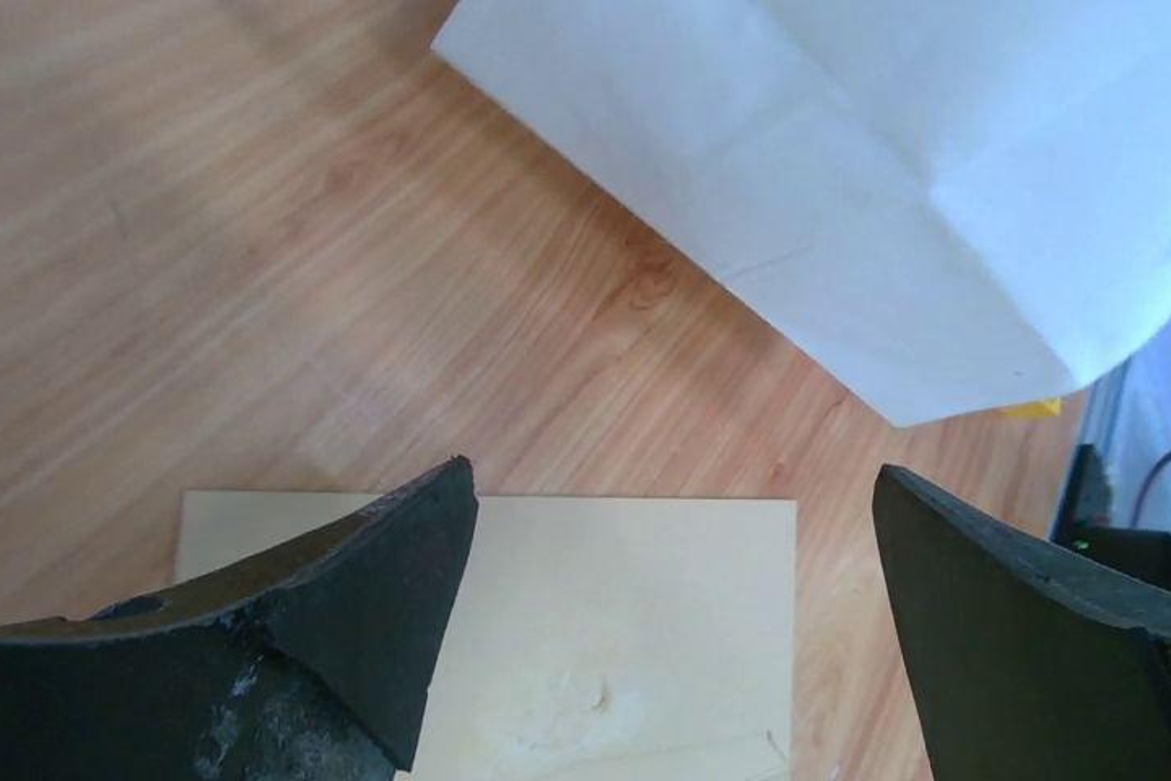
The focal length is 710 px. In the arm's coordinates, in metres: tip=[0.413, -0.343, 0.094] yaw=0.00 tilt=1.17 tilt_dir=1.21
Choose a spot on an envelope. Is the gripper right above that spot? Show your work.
Envelope: at (612, 676)
Spot straight below the gripper: (504, 483)
Gap right in the image ≈ 0.044 m
Gap up in the image ≈ -0.062 m
Image right, in the arm's axes = (cos(yaw), sin(yaw)) = (cos(0.00), sin(0.00)) = (1.000, 0.000)
Image up, in the arm's axes = (-sin(yaw), cos(yaw)) = (0.000, 1.000)
Move = gap right * image right + gap up * image up = 0.044 * (1.000, 0.000) + (-0.062) * (0.000, 1.000) = (0.044, -0.062) m
New position = tip + move = (0.413, -0.343) + (0.044, -0.062) = (0.457, -0.405) m
Distance to move = sqrt(0.044^2 + (-0.062)^2) = 0.076 m
Lined up (within 0.02 m)? 0.076 >= 0.02, so no
